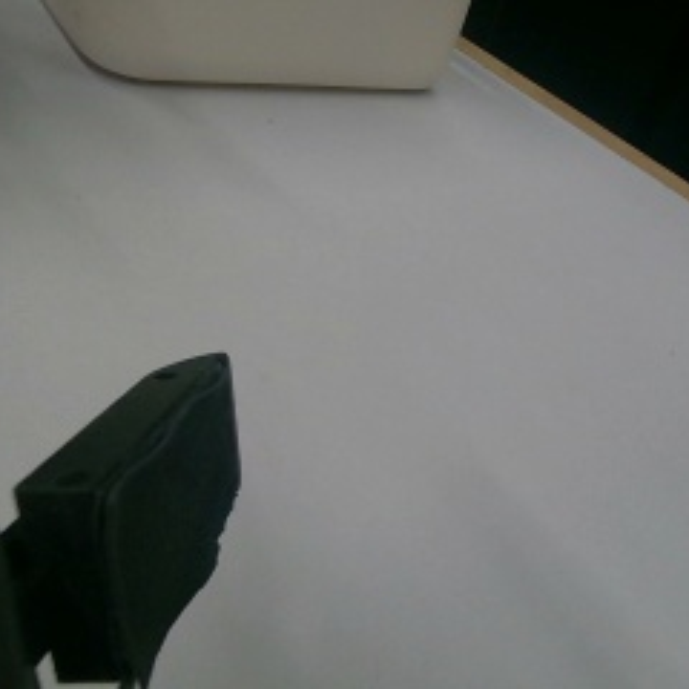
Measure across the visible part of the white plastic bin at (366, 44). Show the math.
True span ≈ 22.7 cm
Opposite edges: (73, 44), (452, 44)
Span in the image = 452 - 73 = 379 px
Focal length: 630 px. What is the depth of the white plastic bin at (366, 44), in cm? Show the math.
Depth = focal length × true span / span in the image = 630 × 22.7 / 379 = 37.7 cm
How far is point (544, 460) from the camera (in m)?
0.21
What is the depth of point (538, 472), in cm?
21.0
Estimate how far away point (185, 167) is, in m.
0.28
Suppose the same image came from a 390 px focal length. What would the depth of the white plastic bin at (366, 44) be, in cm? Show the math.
Depth = focal length × true span / span in the image = 390 × 22.7 / 379 = 23.4 cm
